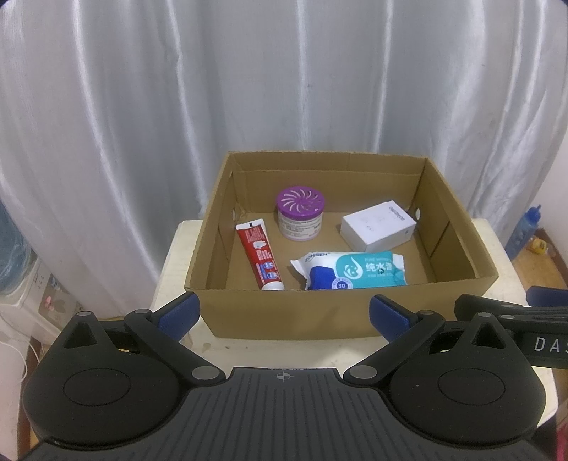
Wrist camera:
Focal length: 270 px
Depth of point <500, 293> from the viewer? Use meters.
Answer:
I'd say 0.264 m.
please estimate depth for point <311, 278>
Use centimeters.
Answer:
About 26.0 cm.
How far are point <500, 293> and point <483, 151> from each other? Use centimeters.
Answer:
Around 30.5 cm, point to point.
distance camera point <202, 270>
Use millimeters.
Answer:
Depth: 219 mm.
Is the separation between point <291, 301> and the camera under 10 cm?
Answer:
no
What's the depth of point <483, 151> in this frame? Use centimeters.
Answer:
Looks like 40.1 cm.
